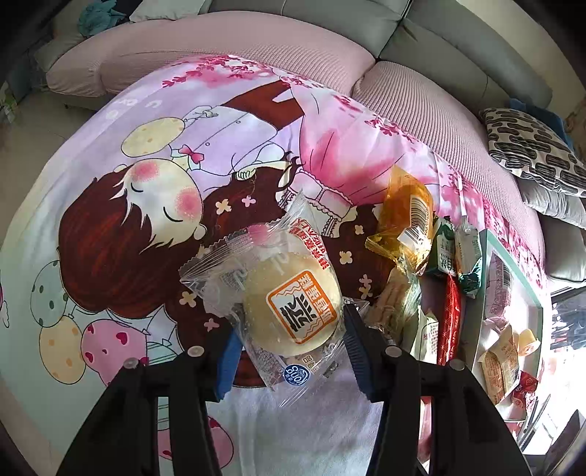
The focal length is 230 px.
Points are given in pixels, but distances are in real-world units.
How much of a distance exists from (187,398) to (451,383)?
0.086 metres

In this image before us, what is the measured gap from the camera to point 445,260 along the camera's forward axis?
0.601ft

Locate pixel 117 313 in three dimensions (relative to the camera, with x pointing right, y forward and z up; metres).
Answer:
(-0.128, 0.124, -0.045)

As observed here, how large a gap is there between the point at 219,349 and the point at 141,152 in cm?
19.3

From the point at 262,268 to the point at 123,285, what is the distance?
0.116 m

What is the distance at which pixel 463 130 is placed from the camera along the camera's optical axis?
1.185ft

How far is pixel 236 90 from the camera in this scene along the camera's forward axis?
222mm

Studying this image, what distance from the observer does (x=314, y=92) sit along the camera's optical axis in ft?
0.854

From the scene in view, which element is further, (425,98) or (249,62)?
(425,98)

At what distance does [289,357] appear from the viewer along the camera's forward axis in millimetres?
98

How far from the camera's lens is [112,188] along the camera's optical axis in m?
0.146

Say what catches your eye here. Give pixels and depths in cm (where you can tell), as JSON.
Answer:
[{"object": "cartoon blanket", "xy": [147, 183], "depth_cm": 15.7}, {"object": "pink sofa", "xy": [256, 40]}, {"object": "orange label", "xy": [293, 311], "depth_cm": 9.8}]

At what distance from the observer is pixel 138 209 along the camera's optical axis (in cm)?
15.0

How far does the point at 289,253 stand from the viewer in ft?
0.344

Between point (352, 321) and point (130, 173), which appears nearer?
point (352, 321)

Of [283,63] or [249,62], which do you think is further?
[283,63]

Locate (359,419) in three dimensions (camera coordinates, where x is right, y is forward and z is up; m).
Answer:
(0.054, 0.139, -0.135)

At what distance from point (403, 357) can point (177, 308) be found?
14.1cm
